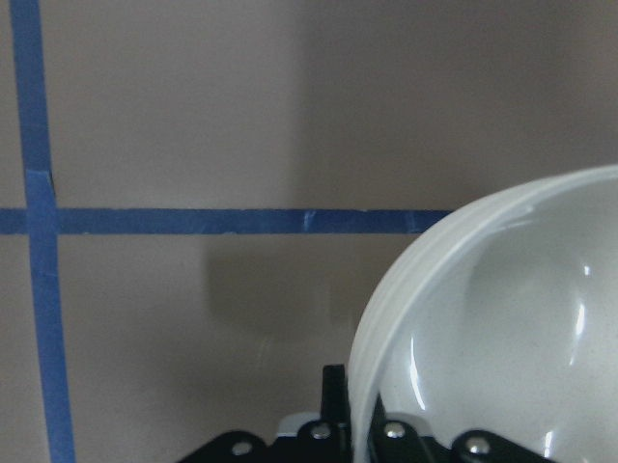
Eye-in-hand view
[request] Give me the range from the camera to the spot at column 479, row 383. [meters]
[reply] That's 0.192 meters.
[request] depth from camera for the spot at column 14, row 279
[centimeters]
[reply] That's 16.8 centimeters.
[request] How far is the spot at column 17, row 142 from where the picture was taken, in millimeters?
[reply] 159 millimeters, roughly.
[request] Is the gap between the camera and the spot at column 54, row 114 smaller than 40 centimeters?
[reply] yes
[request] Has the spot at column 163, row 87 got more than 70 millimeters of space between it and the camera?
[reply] yes
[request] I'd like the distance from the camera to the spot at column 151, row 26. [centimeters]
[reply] It's about 15.8 centimeters away.
